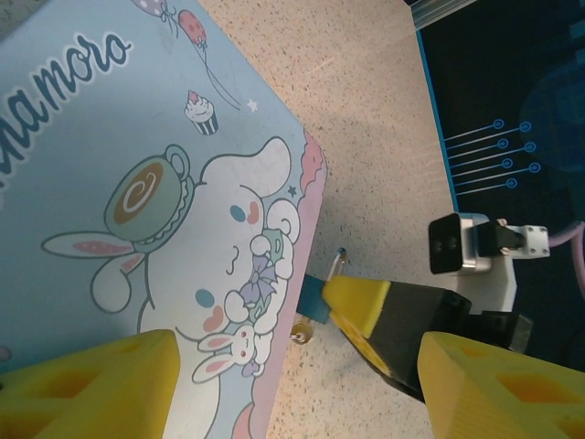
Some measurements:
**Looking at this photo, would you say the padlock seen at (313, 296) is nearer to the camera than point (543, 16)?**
yes

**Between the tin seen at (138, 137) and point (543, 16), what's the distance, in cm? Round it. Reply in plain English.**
Between the tin seen at (138, 137) and point (543, 16), the distance is 74 cm.

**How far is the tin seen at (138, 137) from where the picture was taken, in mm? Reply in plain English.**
From the lens, the tin seen at (138, 137) is about 110 mm away.

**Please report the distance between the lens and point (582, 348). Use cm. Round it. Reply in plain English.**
From the viewpoint of this photo, point (582, 348) is 59 cm away.

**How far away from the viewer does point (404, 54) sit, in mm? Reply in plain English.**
The range from the camera to point (404, 54) is 580 mm.

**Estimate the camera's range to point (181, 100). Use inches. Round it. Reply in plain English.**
In this image, the depth of point (181, 100) is roughly 5 in.

